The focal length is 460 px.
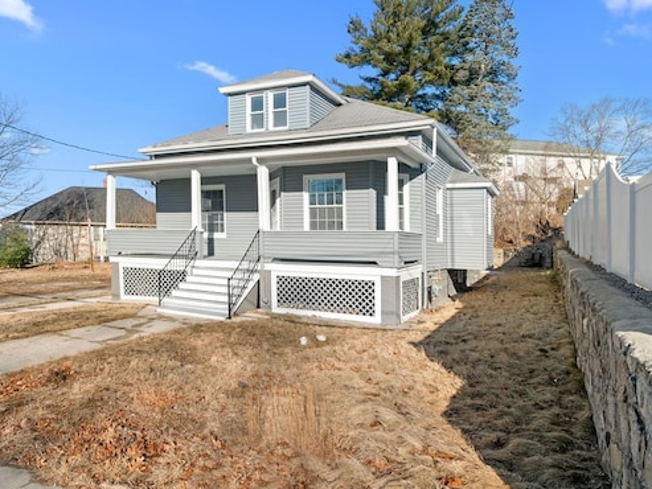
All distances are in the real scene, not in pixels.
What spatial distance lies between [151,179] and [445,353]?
10.9 meters

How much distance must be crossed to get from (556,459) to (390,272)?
6293mm

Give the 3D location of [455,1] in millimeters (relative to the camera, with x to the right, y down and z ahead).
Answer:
(7701, -14446, 28102)

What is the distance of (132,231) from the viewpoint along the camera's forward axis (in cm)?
1280

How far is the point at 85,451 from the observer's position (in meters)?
3.62

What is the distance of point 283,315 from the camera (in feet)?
33.7

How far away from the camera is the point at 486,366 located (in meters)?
6.08

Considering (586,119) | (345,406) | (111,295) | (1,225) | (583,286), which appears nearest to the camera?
(345,406)

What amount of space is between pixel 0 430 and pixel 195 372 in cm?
202

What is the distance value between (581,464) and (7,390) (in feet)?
18.8

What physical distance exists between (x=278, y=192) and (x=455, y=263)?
609cm

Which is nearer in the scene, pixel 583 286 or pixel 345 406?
pixel 345 406

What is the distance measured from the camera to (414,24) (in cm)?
2630

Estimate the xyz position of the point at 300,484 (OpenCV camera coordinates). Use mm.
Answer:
(-177, 1679, 3195)

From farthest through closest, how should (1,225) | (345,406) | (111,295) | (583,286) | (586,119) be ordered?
(586,119) > (1,225) > (111,295) > (583,286) > (345,406)

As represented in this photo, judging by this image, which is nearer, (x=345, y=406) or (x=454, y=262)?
(x=345, y=406)

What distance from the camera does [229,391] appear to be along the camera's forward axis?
4971 mm

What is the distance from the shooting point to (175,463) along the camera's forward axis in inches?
136

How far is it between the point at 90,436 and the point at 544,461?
11.9 ft

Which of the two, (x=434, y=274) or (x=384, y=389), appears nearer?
(x=384, y=389)

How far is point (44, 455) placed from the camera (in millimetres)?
3593

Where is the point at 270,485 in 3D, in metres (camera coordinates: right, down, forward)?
(-0.39, 1.68, 3.17)

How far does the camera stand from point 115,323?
903 centimetres
